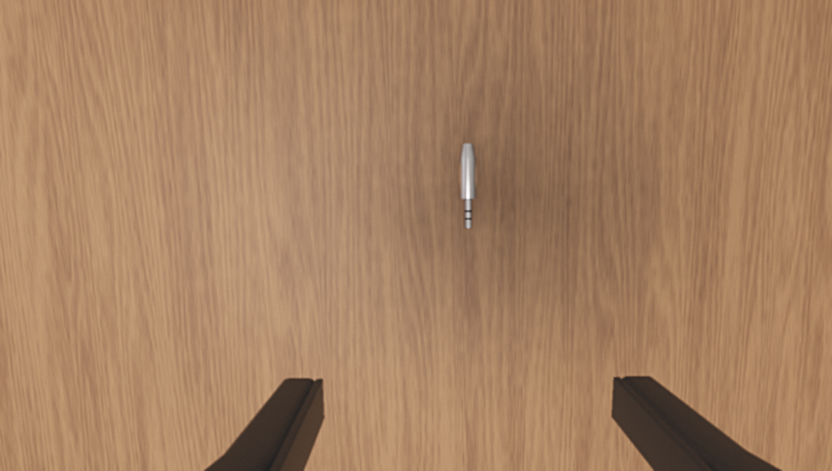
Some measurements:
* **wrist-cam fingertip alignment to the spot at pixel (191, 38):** 11.3cm to the left, 10.8cm up
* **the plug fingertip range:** 12.3cm
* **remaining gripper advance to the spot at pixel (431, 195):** 12.1cm
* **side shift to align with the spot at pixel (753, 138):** 14.4cm to the right
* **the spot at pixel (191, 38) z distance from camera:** 20.6cm
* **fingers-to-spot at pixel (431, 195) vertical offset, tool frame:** 3.8cm up
